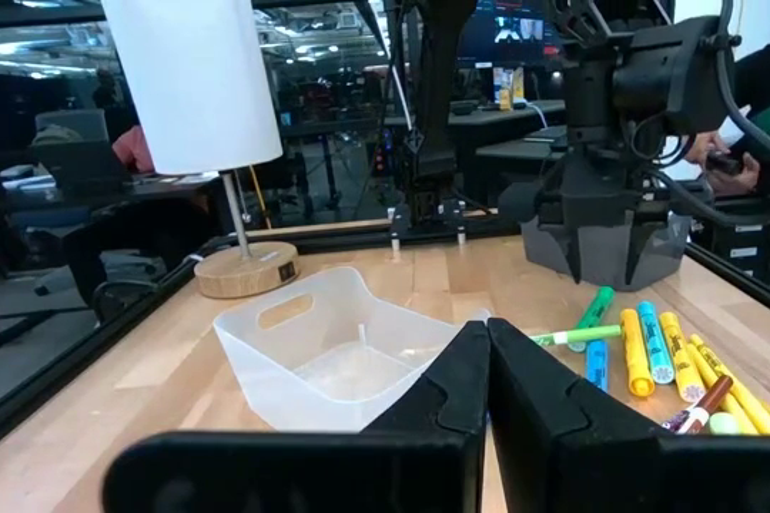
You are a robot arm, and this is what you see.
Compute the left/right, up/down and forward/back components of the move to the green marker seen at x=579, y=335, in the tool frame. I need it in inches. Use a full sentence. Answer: Using the gripper's own axes, the move from the fingertips to the green marker seen at x=579, y=335 is 4.3 in to the right, 5.9 in down and 10.8 in forward.
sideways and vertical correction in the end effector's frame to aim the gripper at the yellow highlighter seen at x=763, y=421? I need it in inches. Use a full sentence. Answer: In the tool frame, pointing the fingers straight at the yellow highlighter seen at x=763, y=421 calls for a shift of 8.2 in to the right and 6.2 in down.
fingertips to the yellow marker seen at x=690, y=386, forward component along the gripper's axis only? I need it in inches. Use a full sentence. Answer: The approach depth from the fingertips to the yellow marker seen at x=690, y=386 is about 8.2 in.
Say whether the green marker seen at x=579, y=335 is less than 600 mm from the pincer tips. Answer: Yes
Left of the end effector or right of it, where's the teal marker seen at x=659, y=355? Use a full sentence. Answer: From the hand's current position, the teal marker seen at x=659, y=355 is to the right.
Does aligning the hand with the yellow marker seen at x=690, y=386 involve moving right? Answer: Yes
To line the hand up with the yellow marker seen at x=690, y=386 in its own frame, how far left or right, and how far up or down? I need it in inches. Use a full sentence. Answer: In the gripper's frame, pointing the fingers straight at the yellow marker seen at x=690, y=386 calls for a shift of 7.1 in to the right and 6.3 in down.
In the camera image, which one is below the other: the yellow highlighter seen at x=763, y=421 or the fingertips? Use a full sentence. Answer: The yellow highlighter seen at x=763, y=421 appears below the fingertips in the camera image.
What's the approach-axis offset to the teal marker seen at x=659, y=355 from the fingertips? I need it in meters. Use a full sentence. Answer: The approach depth from the fingertips to the teal marker seen at x=659, y=355 is about 0.244 m.
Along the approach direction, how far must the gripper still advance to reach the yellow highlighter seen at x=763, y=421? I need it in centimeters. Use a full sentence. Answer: The fingertips would draw even with the yellow highlighter seen at x=763, y=421 after a forward move of 16.4 cm.
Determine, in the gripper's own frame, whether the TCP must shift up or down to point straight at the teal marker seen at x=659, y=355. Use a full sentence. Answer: For pointing at the teal marker seen at x=659, y=355, the required vertical shift in gripper coordinates is down.
